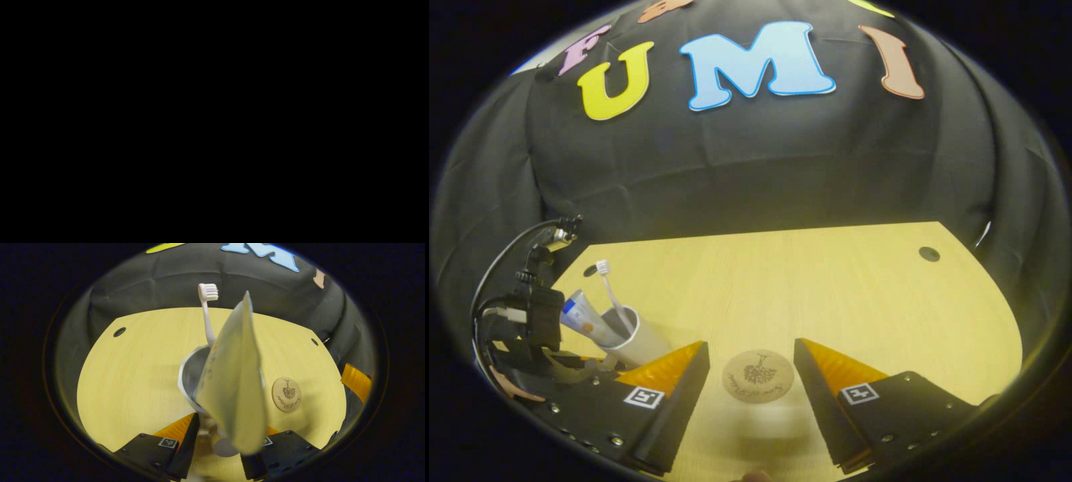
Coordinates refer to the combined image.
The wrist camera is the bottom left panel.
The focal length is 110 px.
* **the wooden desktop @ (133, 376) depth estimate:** 19 cm
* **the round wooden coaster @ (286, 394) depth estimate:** 20 cm
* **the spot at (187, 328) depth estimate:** 31 cm
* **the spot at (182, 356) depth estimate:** 24 cm
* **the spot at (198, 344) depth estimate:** 27 cm
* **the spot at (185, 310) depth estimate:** 37 cm
